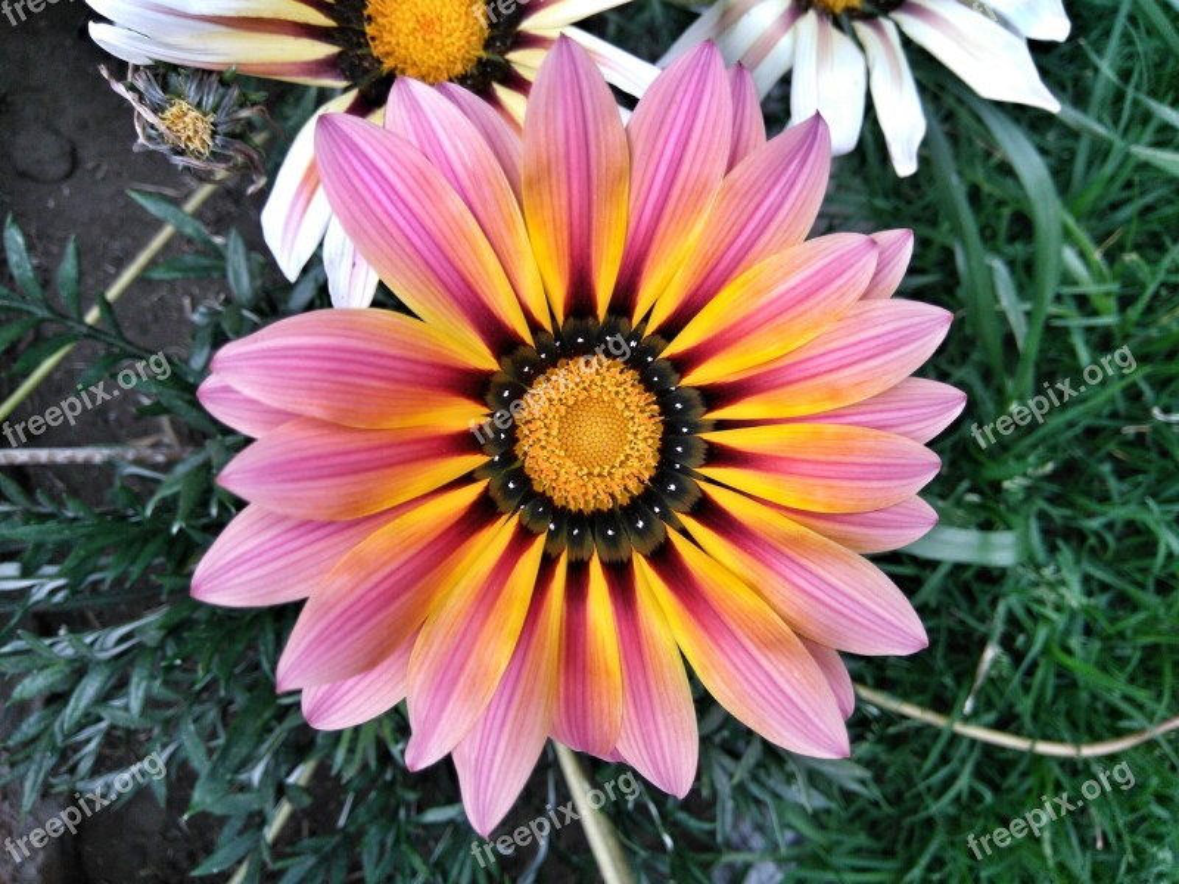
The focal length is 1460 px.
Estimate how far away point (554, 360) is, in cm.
15.9
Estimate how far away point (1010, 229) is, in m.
0.229
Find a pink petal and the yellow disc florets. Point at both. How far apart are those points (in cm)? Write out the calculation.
Pink petal: pixel (576, 181), depth ≈ 14.3 cm
Yellow disc florets: pixel (590, 435), depth ≈ 16.1 cm
Offset across the image ≈ 2.5 cm
Depth offset = 16.1 − 14.3 = 1.8 cm
Distance = √(offset across the image² + depth offset²) = √(2.5² + 1.8²) = 3.1 cm
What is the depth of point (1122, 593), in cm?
23.5
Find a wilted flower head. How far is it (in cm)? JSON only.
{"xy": [195, 120], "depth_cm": 15.3}
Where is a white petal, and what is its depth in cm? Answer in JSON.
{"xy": [299, 199], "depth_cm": 16.1}
